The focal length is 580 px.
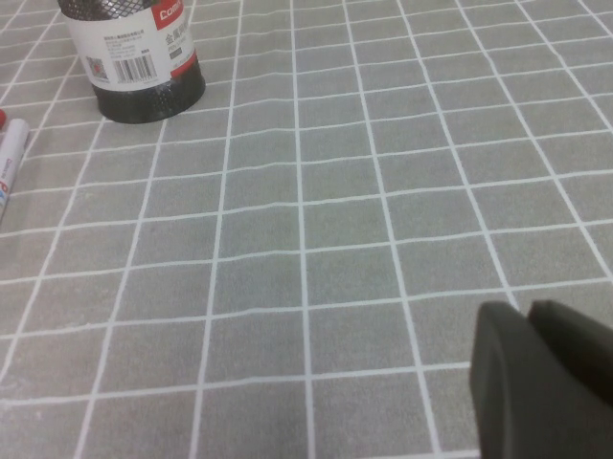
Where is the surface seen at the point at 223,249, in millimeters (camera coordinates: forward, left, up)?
(317, 41, -7)

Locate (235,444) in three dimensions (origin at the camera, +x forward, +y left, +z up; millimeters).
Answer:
(234, 26, -84)

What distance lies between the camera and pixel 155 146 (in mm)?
396

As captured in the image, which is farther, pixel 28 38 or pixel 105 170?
pixel 28 38

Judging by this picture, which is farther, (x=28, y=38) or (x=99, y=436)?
(x=28, y=38)

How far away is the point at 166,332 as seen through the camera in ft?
0.918

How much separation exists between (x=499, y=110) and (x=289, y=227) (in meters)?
0.167

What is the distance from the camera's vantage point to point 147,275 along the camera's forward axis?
0.309m

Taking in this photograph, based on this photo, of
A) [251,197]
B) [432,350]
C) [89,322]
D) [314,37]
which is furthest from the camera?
[314,37]

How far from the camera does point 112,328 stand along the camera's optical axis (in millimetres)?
286

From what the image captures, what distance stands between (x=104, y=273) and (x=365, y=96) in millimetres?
218

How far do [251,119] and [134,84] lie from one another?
0.082m

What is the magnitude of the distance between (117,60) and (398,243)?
0.737ft

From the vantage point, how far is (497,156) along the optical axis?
13.70 inches

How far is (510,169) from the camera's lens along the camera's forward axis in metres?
0.338

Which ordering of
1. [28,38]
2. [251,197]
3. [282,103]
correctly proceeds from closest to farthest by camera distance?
[251,197]
[282,103]
[28,38]

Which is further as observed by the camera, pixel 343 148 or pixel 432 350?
pixel 343 148

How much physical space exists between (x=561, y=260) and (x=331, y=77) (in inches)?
8.87

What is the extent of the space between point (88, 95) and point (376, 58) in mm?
226

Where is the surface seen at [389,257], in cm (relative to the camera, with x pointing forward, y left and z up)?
(29.9, -4.7, -1.1)

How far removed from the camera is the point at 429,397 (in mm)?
239

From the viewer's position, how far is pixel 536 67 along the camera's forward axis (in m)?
0.414

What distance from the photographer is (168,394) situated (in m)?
0.255
